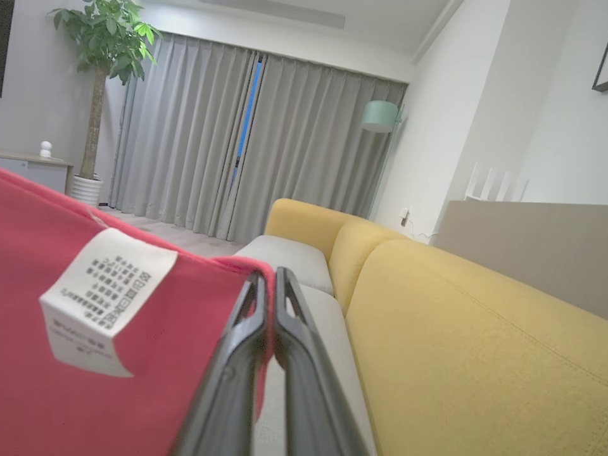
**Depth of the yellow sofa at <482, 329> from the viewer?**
~1.6 ft

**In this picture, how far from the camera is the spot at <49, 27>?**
~7.4 ft

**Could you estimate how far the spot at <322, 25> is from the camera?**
~10.2 ft

